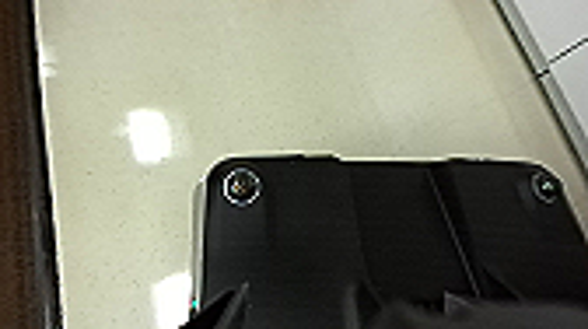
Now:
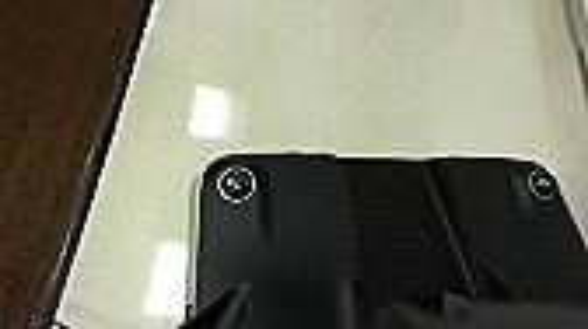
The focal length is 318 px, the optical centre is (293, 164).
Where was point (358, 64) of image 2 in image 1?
[283, 63]
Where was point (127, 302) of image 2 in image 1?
out of view
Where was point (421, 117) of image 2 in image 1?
[361, 93]
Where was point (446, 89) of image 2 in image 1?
[374, 56]
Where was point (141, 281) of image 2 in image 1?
out of view
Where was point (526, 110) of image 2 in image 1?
[452, 49]
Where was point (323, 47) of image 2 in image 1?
[242, 58]
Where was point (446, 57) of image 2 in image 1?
[363, 25]
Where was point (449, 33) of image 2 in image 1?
out of view
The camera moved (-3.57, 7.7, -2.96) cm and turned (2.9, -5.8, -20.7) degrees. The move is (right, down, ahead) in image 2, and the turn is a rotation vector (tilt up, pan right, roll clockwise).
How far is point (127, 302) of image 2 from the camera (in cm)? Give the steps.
Same point in image 1: out of view, so can't triangulate
Depth by eye ≈ 62.3 cm
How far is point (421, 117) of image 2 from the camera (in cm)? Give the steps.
Same point in image 1: (361, 93)
Lens distortion: small
Corrected for the turn = (361, 93) rotated by (-2.9, 5.8, 20.7) degrees = (413, 142)
Parallax in y = 142 - 117 = 25 px
Pixels from centre = 142 - 164 = -22 px
Depth = (focal length * move down - pixels from centre * move ahead) / parallax = (318 * 7.7 - (-22) * (-2.96)) / 25 = (2448.6 - 65.12) / 25 = 2383.48 / 25 = 95.3 cm
